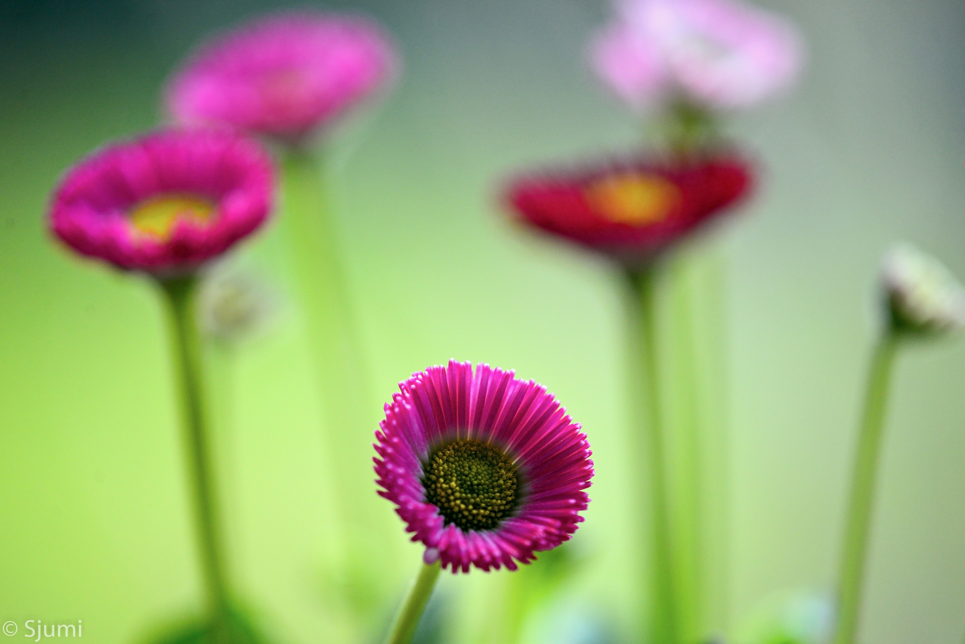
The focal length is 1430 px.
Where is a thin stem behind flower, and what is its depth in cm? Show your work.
Position in the image: (328, 337)
Opposite edges: (302, 152), (337, 575)
Apparent size = √((337 - 302)² + (575 - 152)²) = 424 px
Real size ≈ 5.5 cm
Depth = focal length · real size / apparent size = 1430 · 5.5 / 424 = 18.5 cm
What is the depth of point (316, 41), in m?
0.190
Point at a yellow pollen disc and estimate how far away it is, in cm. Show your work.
Position in the image: (633, 198)
Opposite edges: (585, 197), (679, 199)
Apparent size = √((679 - 585)² + (199 - 197)²) = 94 px
Real size ≈ 1.1 cm
Depth = focal length · real size / apparent size = 1430 · 1.1 / 94 = 16.7 cm
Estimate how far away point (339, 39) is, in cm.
18.8
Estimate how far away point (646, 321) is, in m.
0.157
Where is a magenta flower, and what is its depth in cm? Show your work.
Position in the image: (282, 73)
Opposite edges: (167, 98), (393, 50)
Apparent size = √((393 - 167)² + (98 - 50)²) = 231 px
Real size ≈ 2.9 cm
Depth = focal length · real size / apparent size = 1430 · 2.9 / 231 = 18.0 cm
